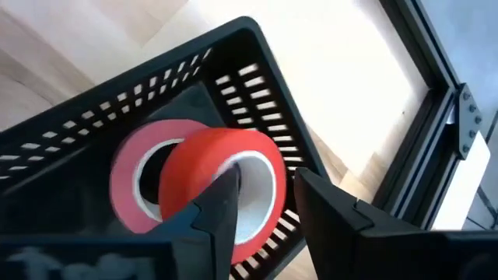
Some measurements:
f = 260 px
### If this photo were printed on thin paper and viewed through the back against a light, would the red tape roll located at (x=234, y=155) appear to the right or left of the pink roll located at (x=136, y=183)?
a. left
b. right
a

### Turn this photo upside down. Is the pink roll located at (x=136, y=183) then to the left or right of the gripper?
a. right
b. left
a

